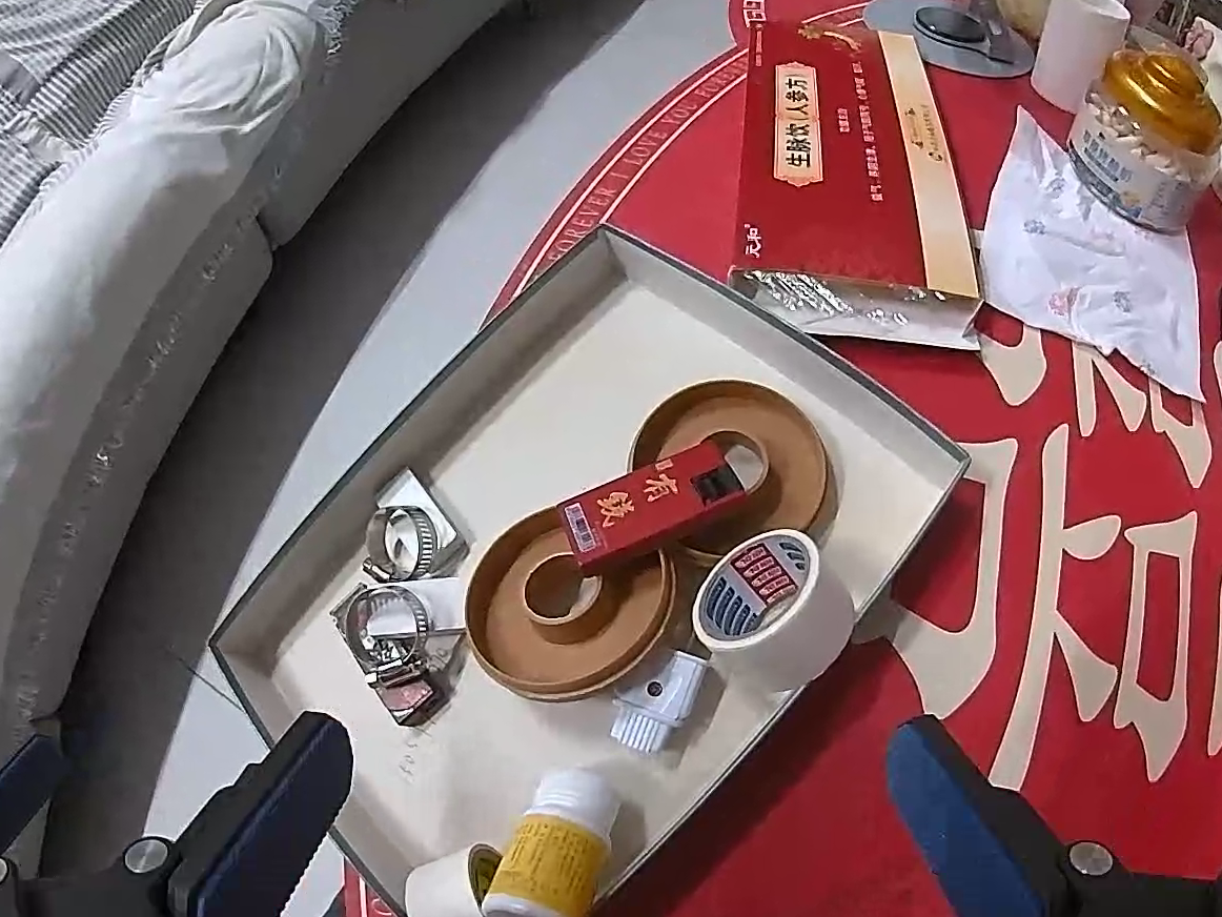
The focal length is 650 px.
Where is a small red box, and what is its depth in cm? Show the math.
Position in the image: (653, 503)
Endpoints: (568, 545), (735, 473)
Size in the image = sqrt((735 - 568)^2 + (545 - 473)^2) = 182 px
Physical size: about 6.9 cm
Depth = focal length * physical size / size in the image = 650 * 6.9 / 182 = 24.6 cm
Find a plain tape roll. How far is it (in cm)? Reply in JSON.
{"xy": [448, 902], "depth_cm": 19.6}
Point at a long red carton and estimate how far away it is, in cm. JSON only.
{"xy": [853, 161], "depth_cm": 30.0}
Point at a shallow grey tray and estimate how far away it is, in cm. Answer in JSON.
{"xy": [611, 308], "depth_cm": 31.8}
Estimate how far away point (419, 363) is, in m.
0.872
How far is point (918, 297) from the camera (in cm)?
27.0
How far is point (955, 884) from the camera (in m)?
0.077
